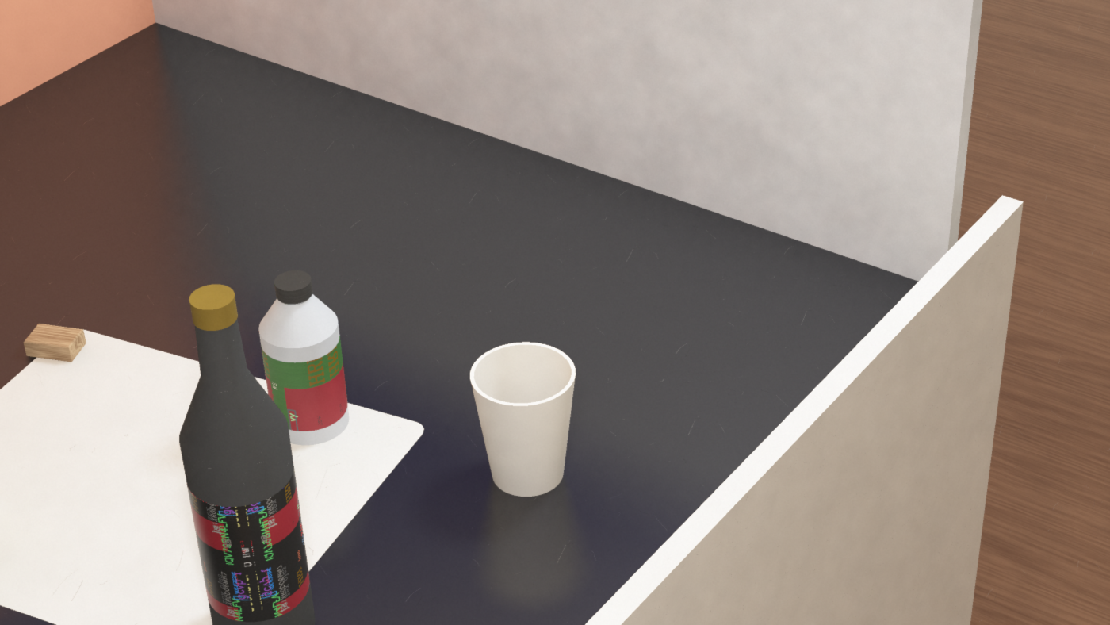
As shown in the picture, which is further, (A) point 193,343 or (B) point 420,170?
(B) point 420,170

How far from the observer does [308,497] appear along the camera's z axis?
1592 millimetres

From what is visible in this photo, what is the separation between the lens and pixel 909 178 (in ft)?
5.80

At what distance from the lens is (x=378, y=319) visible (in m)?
1.80

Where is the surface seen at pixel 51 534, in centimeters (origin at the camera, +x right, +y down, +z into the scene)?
(-40.4, 17.8, 156.4)

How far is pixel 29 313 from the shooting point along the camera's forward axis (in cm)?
182.1

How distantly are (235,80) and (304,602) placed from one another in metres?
0.90

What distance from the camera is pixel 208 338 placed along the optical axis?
1.30 metres

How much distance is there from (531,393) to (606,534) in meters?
0.14

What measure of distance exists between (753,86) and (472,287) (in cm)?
32.2

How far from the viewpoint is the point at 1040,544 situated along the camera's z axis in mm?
2853

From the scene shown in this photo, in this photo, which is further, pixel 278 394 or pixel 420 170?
pixel 420 170

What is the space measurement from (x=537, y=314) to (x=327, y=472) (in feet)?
0.92

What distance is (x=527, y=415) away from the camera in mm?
1523

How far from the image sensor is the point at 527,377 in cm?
159.6

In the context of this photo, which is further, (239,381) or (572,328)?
(572,328)

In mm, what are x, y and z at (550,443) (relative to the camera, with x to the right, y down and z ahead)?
(-3, 104, 1553)

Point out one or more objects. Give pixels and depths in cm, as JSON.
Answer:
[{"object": "bottle", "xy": [304, 362], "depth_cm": 159.8}, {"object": "block", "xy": [55, 343], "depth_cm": 175.1}]
